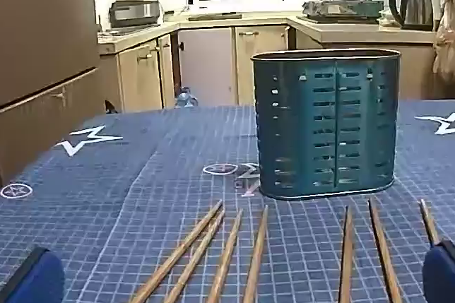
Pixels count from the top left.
For the quickest grab of the blue utensil holder seen at [326, 107], should the gripper parked at the left or right edge of the picture be used?
=> right
Suppose the blue utensil holder seen at [326, 107] gets nudged to the left in the picture; would it end up more centred?
=> yes
